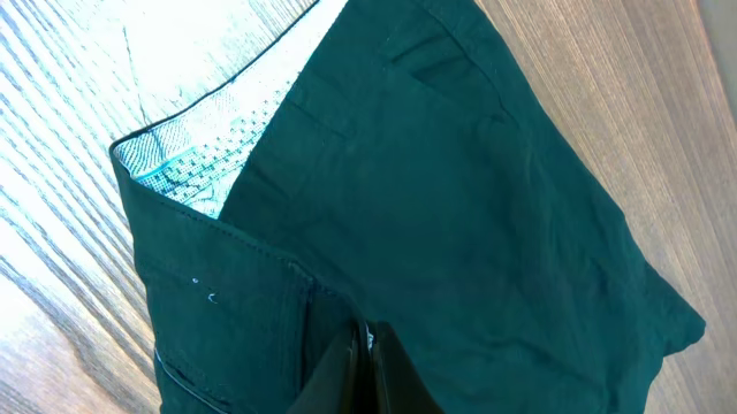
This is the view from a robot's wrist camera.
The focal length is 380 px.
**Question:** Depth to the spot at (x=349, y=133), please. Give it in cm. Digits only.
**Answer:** 26.2

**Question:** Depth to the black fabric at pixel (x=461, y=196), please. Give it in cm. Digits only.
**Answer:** 30.1

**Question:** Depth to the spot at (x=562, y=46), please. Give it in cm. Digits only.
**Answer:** 33.4

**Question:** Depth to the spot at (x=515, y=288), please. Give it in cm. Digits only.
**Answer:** 32.8

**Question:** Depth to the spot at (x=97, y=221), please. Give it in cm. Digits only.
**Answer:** 21.4

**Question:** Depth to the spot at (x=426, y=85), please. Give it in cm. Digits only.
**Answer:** 28.3

